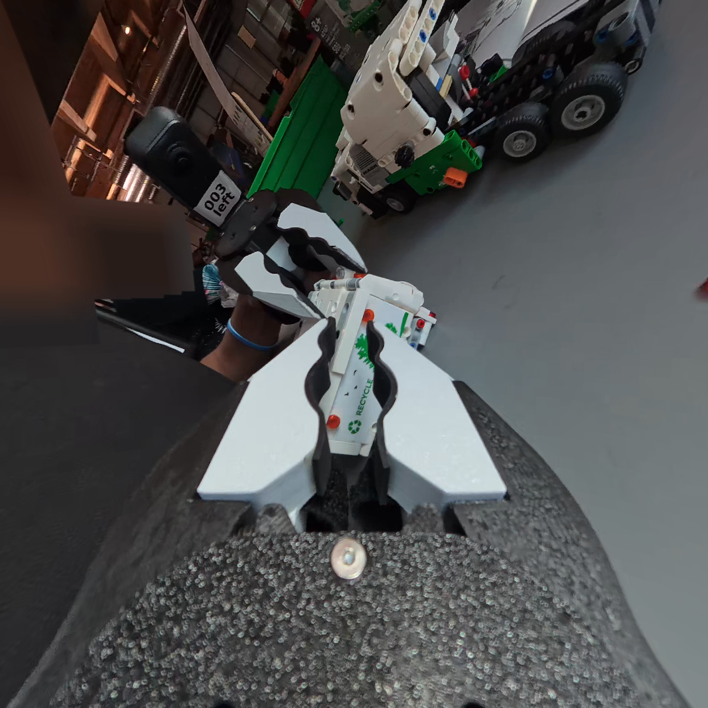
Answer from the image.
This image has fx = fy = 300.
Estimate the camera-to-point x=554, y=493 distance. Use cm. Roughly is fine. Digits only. 6
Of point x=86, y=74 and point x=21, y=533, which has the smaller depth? point x=21, y=533
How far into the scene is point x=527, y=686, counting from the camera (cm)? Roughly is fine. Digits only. 4
